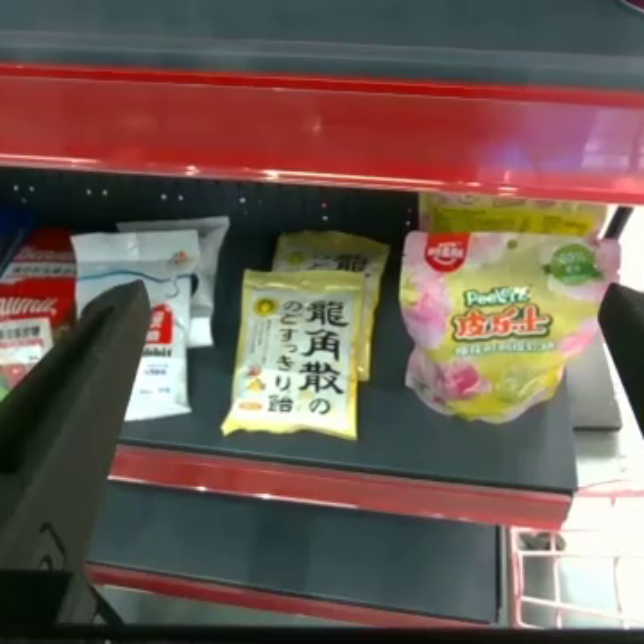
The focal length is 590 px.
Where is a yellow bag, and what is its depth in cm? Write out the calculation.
Pixel: (296, 372)
Endpoints: (288, 432), (298, 273)
Size in the image = √((298 - 288)² + (432 - 273)²) = 159 px
True size ≈ 17.3 cm
Distance = focal length × true size / size in the image = 590 × 17.3 / 159 = 64.2 cm
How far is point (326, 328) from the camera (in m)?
0.61
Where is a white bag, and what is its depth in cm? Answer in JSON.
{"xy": [111, 253], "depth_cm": 64.5}
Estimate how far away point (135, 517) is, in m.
0.95
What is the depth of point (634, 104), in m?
0.21
